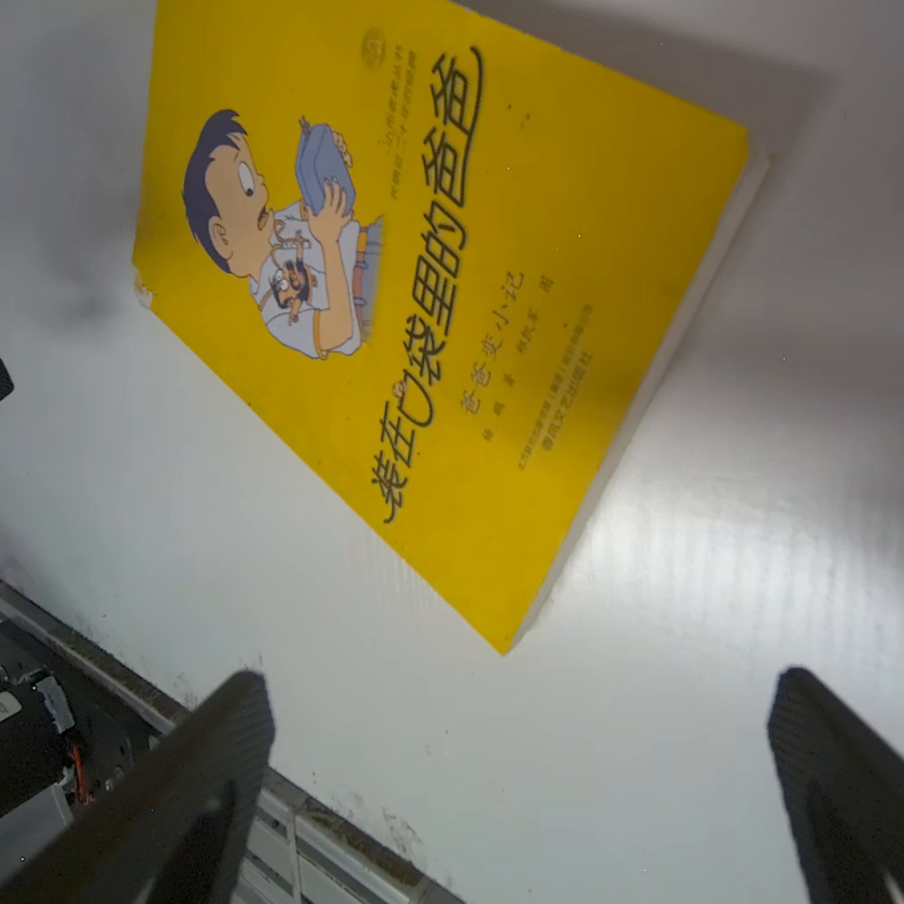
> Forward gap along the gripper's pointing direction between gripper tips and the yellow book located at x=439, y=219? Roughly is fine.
9 cm
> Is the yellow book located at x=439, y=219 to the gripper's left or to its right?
left
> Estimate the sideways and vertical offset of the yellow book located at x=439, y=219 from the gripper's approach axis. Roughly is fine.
2 cm to the left, 5 cm up
